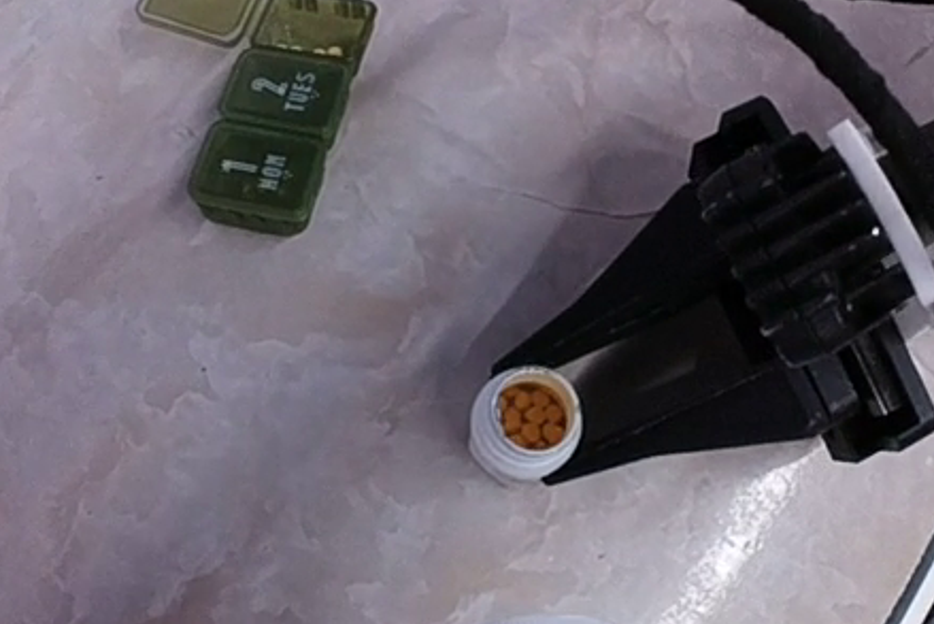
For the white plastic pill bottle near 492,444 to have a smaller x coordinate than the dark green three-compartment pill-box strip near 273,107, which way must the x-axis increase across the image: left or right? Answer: left
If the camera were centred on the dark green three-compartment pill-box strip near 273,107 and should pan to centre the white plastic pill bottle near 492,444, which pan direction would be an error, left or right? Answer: left
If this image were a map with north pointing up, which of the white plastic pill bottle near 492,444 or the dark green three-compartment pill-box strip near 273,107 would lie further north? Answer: the dark green three-compartment pill-box strip
